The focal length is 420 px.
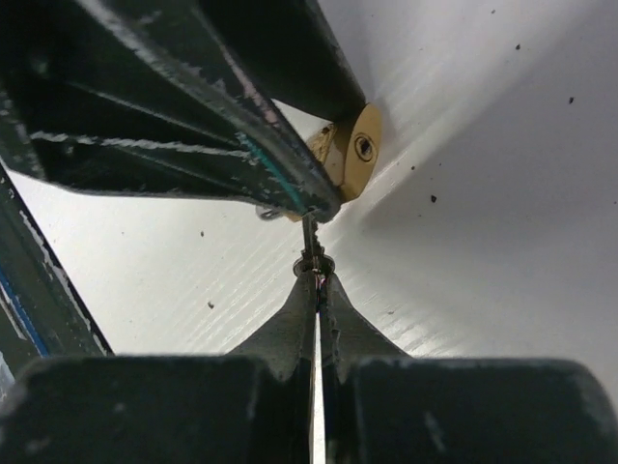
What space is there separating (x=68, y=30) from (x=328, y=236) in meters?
0.110

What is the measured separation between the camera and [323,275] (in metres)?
0.139

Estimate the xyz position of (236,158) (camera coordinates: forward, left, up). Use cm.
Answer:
(11.1, 1.9, 1.9)

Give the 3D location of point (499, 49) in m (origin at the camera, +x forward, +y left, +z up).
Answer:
(0.127, -0.059, 0.056)

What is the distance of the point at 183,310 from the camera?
0.220m

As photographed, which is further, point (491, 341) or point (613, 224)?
point (491, 341)

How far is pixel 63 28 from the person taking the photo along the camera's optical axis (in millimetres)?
83

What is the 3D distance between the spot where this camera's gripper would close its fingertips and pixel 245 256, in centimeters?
5.4

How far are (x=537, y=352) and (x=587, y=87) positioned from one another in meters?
0.084

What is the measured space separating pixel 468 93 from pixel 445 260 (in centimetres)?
5.7

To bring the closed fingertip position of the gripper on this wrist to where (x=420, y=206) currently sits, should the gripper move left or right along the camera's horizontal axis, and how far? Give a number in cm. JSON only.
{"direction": "right", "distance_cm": 3.6}

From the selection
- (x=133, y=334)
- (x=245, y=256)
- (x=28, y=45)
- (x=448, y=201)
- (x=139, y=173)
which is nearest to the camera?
(x=28, y=45)

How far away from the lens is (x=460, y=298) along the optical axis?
14.6 cm

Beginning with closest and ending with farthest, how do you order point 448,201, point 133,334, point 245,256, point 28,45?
point 28,45 < point 448,201 < point 245,256 < point 133,334

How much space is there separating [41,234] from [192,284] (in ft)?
0.448

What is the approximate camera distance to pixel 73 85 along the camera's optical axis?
96 mm

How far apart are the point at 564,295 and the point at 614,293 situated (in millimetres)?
13

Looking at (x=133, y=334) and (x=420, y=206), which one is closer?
(x=420, y=206)

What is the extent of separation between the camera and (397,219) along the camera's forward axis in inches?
6.01

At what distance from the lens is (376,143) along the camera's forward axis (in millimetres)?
134

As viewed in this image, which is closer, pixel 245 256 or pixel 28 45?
pixel 28 45

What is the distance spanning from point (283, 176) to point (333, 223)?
0.193ft

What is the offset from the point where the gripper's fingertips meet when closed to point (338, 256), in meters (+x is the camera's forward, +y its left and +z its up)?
(0.018, -0.008, 0.007)

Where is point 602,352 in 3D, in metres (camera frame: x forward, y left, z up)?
(0.126, -0.092, -0.038)

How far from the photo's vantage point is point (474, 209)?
0.138m

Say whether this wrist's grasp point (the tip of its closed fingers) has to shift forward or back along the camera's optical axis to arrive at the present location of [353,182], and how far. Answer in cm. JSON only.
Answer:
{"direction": "back", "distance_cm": 2.6}

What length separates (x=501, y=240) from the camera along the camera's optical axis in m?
0.136
